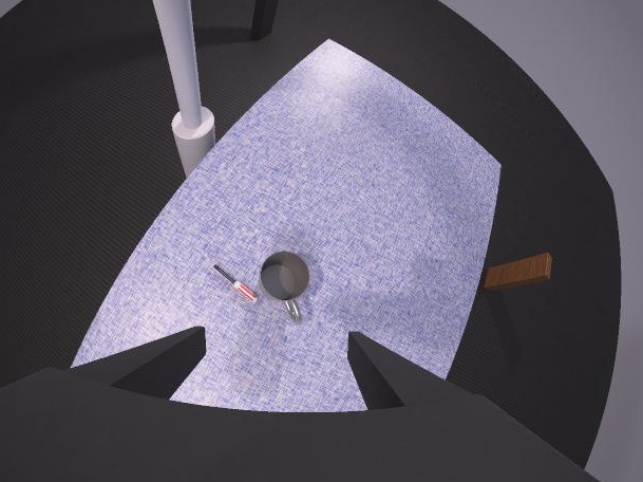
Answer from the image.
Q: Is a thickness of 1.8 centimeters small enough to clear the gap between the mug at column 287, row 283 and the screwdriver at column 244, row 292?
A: No.
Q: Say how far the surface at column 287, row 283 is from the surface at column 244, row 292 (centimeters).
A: 7.8 centimeters.
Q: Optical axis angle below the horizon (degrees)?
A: 68 degrees.
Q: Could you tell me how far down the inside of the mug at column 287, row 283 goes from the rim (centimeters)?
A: 8.6 centimeters.
